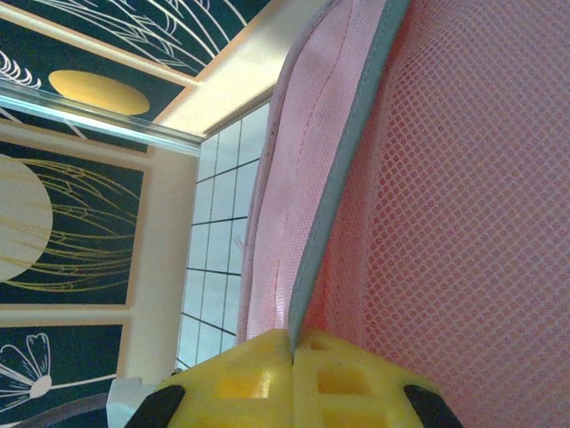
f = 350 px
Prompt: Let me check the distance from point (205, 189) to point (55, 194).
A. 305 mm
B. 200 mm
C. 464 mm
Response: A

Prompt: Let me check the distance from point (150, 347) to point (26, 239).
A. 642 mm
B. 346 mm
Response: B

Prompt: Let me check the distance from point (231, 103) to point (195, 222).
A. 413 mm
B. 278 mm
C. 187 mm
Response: B

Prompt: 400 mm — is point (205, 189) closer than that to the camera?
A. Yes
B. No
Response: B

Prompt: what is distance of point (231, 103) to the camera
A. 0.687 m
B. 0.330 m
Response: A

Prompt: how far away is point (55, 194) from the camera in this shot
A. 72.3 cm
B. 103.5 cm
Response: A

